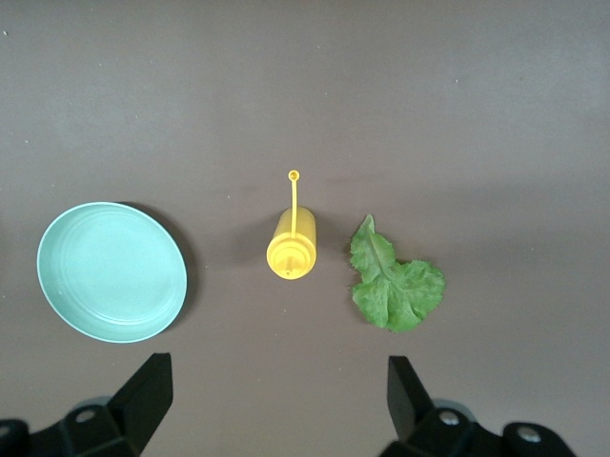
How far from the camera would you say the surface at (274,285) is, in inches?
Answer:
Approximately 20.0 in
what is distance of the surface at (568,280) to the camera
(in inches)
Answer:
Approximately 19.7 in
The surface at (542,272) — depth, in inches?
Answer:
Approximately 19.6 in
